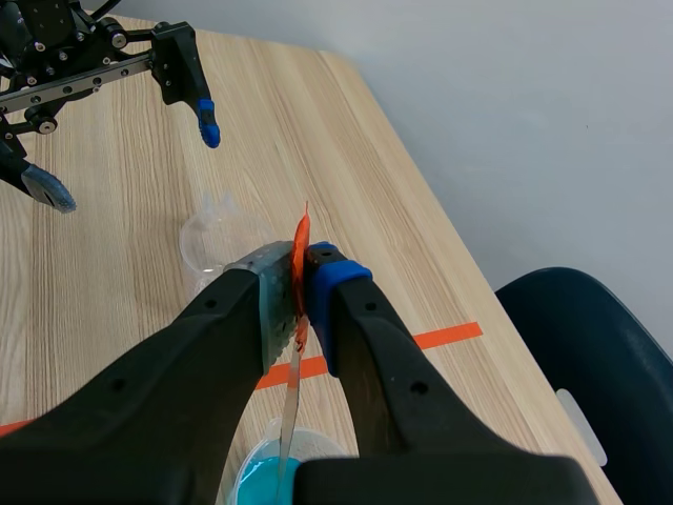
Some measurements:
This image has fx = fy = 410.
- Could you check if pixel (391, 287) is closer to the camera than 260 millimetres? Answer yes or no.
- No.
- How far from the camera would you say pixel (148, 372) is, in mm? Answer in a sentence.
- The estimated depth of pixel (148, 372) from the camera is 65 millimetres.
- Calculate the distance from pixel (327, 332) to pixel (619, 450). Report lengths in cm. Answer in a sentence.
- The distance of pixel (327, 332) from pixel (619, 450) is about 63 centimetres.
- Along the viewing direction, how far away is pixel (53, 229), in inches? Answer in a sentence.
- Pixel (53, 229) is at a depth of 17 inches.
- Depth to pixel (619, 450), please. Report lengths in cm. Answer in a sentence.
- The distance from the camera to pixel (619, 450) is 55 centimetres.
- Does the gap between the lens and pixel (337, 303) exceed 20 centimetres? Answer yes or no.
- No.
